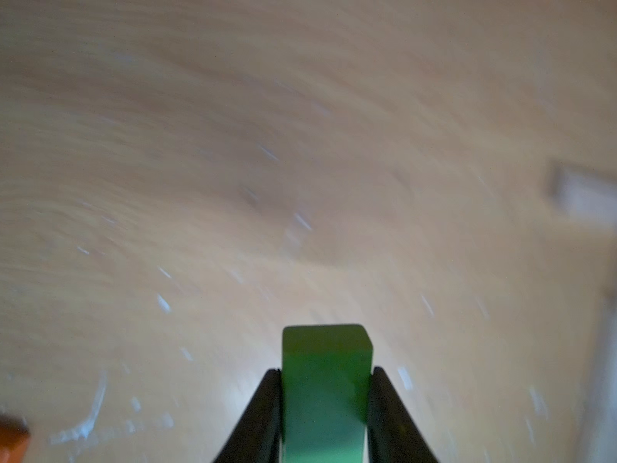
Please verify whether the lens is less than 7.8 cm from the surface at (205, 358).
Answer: no
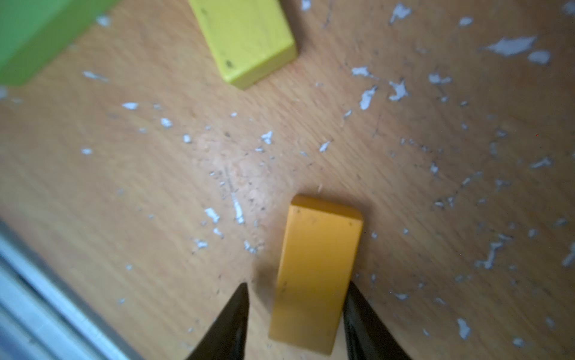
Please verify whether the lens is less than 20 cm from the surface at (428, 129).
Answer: yes
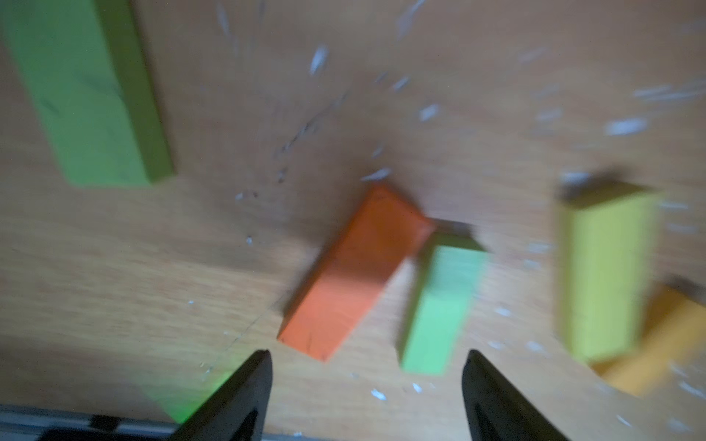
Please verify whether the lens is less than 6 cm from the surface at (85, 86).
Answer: no
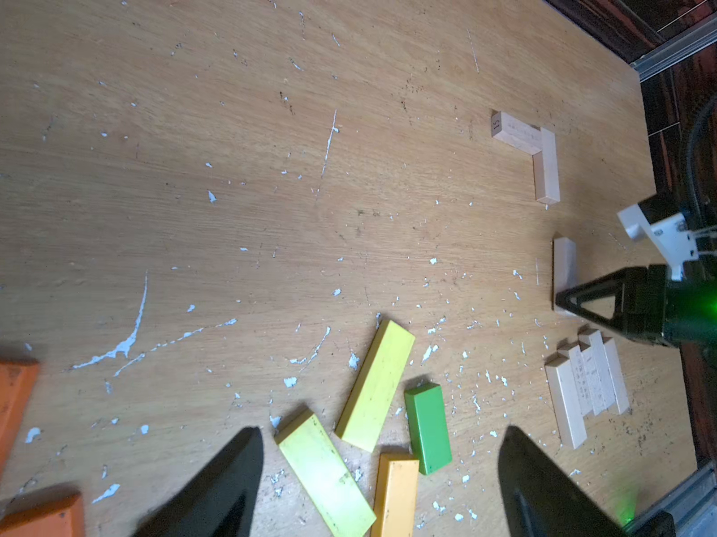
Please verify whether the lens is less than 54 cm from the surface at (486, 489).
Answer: yes
